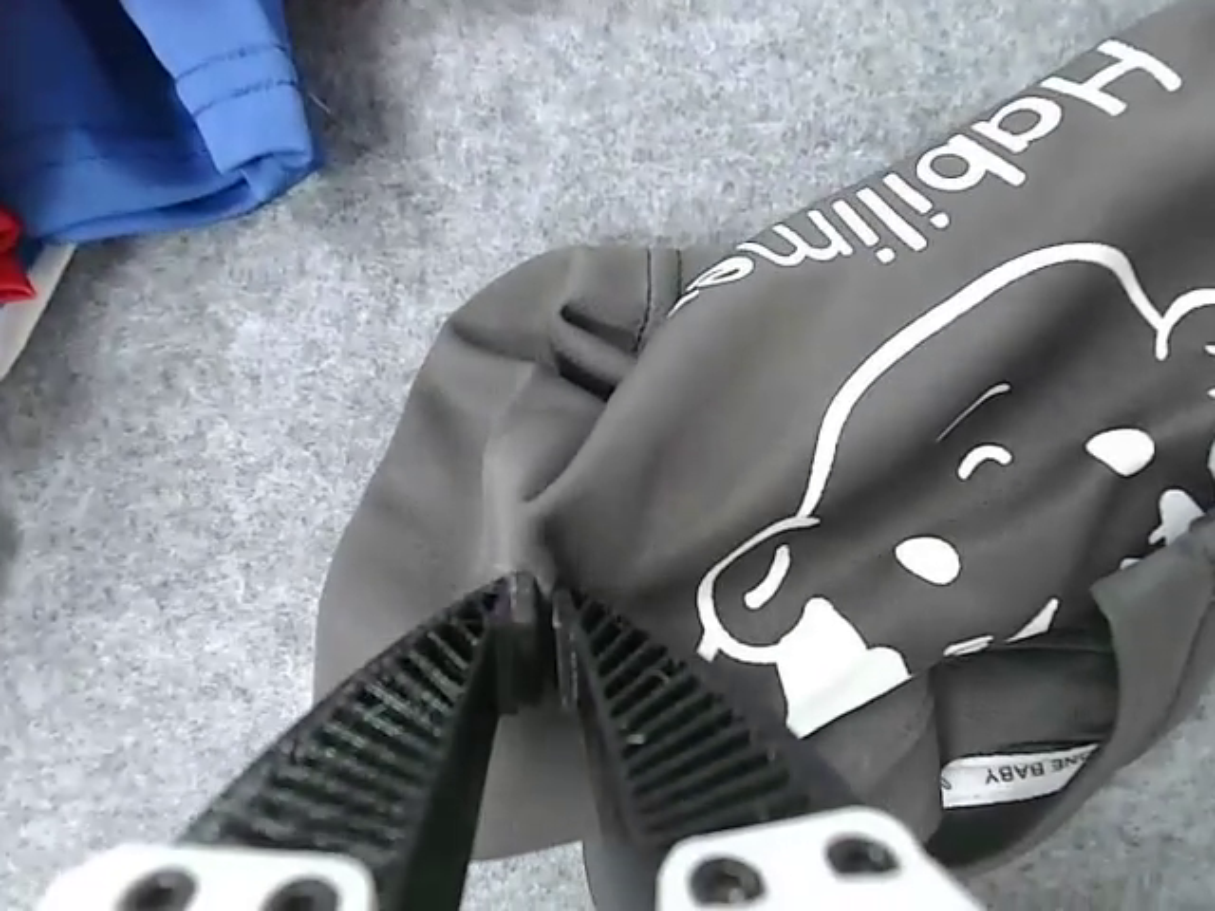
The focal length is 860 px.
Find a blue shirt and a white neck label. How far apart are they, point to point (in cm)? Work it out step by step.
Blue shirt: pixel (154, 114), depth ≈ 18.9 cm
White neck label: pixel (1014, 777), depth ≈ 17.0 cm
Offset across the image ≈ 22.4 cm
Depth offset = 18.9 − 17.0 = 1.9 cm
Total distance = √(offset across the image² + depth offset²) = √(22.4² + 1.9²) = 22.5 cm
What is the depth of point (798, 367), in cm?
14.9
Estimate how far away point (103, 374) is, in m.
0.205
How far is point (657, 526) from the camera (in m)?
0.147
